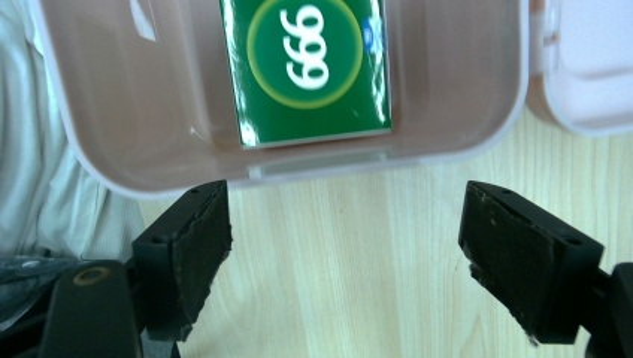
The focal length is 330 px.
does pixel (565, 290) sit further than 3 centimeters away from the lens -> yes
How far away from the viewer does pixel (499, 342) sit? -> around 28.5 centimeters
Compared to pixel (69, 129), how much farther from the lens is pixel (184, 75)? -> around 11.9 centimeters
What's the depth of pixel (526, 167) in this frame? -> around 25.2 centimeters
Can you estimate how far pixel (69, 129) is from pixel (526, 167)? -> around 28.5 centimeters
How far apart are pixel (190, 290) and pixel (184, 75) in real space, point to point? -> around 18.9 centimeters
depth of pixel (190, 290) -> around 7.2 centimeters
